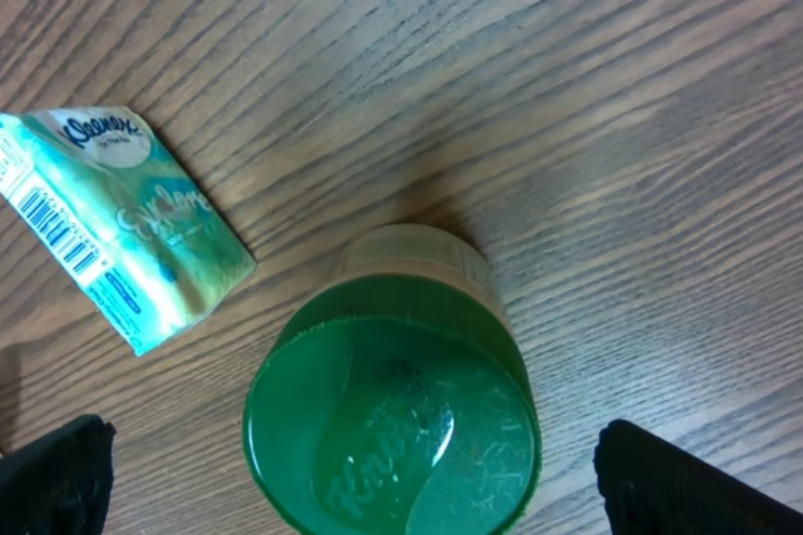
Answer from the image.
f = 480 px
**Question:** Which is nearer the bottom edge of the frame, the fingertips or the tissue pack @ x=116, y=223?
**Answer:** The fingertips are closer to the bottom edge than the tissue pack @ x=116, y=223.

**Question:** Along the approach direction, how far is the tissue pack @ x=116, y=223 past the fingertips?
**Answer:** It's 5.6 centimetres.

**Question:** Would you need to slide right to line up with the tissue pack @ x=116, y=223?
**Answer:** no

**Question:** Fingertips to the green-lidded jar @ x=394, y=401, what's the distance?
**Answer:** About 1.0 centimetres straight-line.

